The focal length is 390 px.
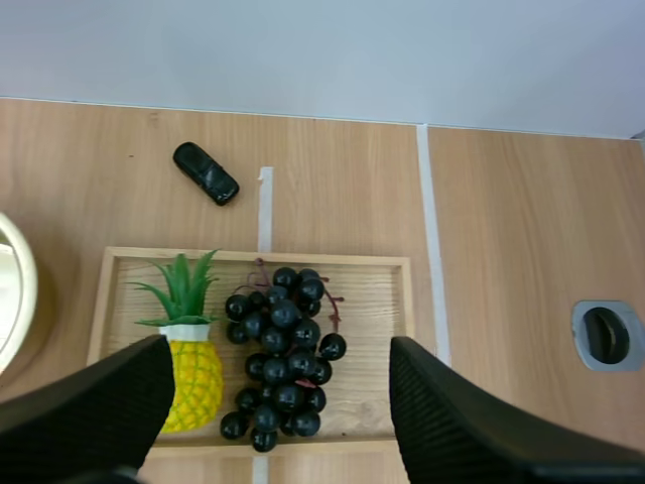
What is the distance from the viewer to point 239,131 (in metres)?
0.391

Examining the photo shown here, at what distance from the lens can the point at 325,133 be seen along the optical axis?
0.403m

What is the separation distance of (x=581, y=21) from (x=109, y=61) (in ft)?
1.228

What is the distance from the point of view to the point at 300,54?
0.320m

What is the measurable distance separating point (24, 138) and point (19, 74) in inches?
2.22

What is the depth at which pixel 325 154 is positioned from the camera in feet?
1.301

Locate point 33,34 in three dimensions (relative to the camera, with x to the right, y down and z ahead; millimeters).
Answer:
(-223, -162, 297)

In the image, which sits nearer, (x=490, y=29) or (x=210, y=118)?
(x=490, y=29)

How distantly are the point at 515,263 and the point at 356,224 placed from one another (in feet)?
0.547

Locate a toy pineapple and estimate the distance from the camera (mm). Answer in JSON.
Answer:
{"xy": [188, 358], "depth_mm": 272}

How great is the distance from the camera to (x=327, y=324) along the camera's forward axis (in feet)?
1.128

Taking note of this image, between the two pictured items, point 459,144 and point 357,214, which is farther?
point 459,144

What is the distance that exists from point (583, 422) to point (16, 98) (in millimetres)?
615

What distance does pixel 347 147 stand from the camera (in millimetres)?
402

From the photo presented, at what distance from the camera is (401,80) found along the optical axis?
35.3 cm

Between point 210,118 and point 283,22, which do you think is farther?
point 210,118

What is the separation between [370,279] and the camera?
359 mm

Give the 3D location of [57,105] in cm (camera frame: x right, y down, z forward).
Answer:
(-25.8, -13.6, 37.4)
